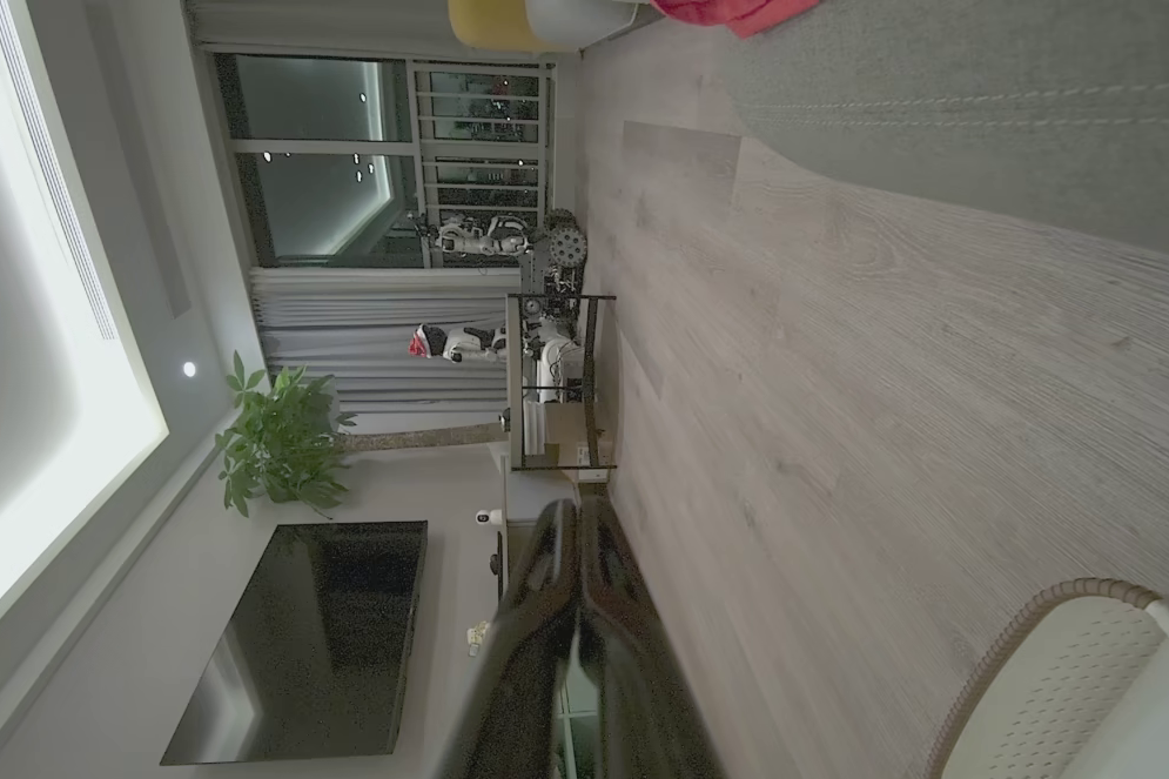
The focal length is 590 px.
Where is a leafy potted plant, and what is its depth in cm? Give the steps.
Position in the image: (280, 440)
Opposite edges: (220, 433), (341, 435)
Size in pixels = √((341 − 220)² + (435 − 433)²) = 121 px
Physical size ≈ 79.7 cm
Distance from the camera = focal length × physical size ÷ size in pixels = 590 × 79.7 ÷ 121 = 388.6 cm
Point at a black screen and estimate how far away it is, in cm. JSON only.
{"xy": [317, 640], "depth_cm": 248.5}
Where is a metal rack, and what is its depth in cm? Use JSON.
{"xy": [558, 383], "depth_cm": 314.9}
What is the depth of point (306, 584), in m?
2.779
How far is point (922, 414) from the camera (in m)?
0.698
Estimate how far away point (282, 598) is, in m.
2.713
